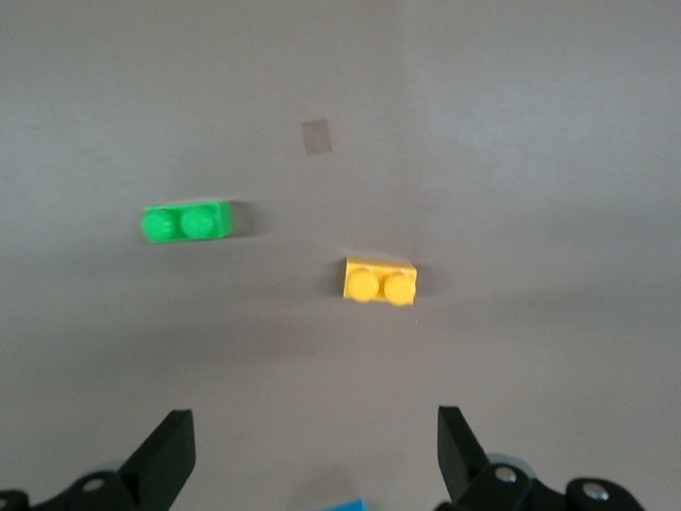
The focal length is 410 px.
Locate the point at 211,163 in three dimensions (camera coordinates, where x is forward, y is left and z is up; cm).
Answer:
(37.8, 12.2, 8.9)

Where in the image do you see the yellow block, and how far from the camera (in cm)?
(380, 281), 36.4 cm

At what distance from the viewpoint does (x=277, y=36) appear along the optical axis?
0.359 meters

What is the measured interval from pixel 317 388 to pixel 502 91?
33.4cm

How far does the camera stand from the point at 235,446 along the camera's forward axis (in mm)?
429

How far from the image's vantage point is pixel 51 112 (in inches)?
14.43

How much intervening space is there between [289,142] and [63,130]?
20.5 cm

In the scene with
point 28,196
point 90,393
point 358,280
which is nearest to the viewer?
point 358,280

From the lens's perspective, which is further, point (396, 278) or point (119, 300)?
point (119, 300)

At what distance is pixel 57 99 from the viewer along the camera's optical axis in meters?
0.364

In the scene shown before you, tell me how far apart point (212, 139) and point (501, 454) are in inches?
16.99

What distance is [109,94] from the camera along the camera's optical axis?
365mm

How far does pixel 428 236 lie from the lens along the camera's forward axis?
1.293 feet

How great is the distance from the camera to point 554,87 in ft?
1.220

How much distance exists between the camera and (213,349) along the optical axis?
1.344ft

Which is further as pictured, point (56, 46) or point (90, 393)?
point (90, 393)

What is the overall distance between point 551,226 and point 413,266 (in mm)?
138

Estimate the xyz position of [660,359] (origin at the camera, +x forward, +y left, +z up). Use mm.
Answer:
(420, -325, -102)
